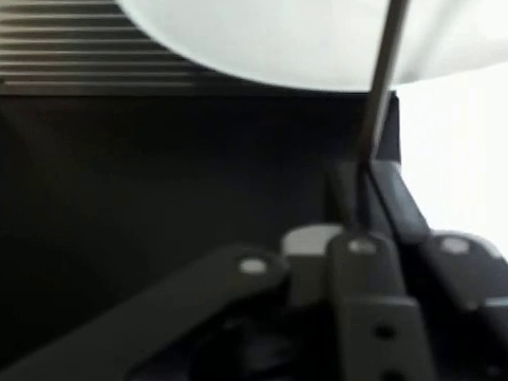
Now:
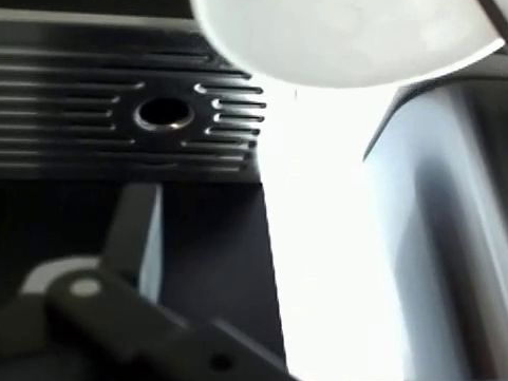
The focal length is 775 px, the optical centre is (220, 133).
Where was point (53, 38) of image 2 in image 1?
out of view
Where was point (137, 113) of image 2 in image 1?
hidden
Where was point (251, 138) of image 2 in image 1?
hidden
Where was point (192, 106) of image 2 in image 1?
hidden
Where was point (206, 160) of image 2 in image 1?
hidden
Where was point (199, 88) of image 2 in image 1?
hidden
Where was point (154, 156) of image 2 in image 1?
hidden
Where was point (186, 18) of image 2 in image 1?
out of view
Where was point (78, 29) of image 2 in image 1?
out of view
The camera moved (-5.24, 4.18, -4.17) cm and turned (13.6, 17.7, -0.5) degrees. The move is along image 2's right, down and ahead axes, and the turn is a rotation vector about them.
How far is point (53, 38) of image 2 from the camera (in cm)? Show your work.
Match in image 1: out of view, so can't triangulate
Estimated depth ≈ 29.4 cm
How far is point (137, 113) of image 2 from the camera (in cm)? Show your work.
Match in image 1: hidden, so can't triangulate
Estimated depth ≈ 34.1 cm
